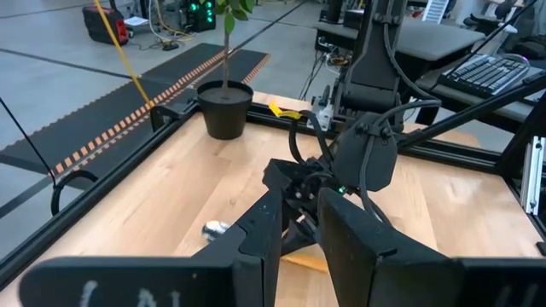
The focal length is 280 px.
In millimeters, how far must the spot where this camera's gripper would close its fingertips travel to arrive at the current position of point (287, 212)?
235

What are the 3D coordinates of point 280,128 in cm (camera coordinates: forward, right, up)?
(67.4, 1.2, 6.8)

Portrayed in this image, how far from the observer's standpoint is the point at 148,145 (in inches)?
21.61

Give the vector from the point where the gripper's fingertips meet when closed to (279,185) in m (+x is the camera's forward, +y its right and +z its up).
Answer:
(0.221, -0.005, -0.016)

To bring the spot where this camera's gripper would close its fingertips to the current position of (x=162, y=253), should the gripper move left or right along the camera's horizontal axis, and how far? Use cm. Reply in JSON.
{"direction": "left", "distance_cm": 16.7}

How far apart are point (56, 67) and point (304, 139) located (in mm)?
3408

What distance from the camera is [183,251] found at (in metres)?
0.39

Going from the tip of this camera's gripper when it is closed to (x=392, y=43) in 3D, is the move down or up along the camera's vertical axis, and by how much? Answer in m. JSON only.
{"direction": "up", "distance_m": 0.156}

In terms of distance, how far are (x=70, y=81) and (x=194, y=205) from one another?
3017mm

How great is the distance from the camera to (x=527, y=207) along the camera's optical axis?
0.52 m

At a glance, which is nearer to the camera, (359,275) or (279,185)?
(359,275)

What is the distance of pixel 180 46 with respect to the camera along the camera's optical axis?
3.81 metres

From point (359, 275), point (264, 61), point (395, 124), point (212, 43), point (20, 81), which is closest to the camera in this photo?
point (359, 275)

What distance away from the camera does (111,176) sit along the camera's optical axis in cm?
47.1

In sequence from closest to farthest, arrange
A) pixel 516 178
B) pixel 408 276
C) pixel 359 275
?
1. pixel 408 276
2. pixel 359 275
3. pixel 516 178

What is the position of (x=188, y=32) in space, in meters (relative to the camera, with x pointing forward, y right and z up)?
(4.401, -1.396, 1.978)

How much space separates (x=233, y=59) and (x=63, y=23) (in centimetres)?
290.8

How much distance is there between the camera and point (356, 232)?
6.9 centimetres

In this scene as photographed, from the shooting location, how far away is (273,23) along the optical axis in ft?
16.88

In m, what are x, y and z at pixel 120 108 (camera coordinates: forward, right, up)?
(2.341, -1.318, 0.405)

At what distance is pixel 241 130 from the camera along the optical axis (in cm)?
62.8

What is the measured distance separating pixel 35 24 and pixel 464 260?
18.647 ft

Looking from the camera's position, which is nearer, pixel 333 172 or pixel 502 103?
pixel 333 172

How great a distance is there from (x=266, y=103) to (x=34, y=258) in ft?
1.85

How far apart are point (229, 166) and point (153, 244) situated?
204mm

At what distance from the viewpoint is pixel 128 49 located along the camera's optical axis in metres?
3.56

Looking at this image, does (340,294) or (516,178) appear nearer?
(340,294)
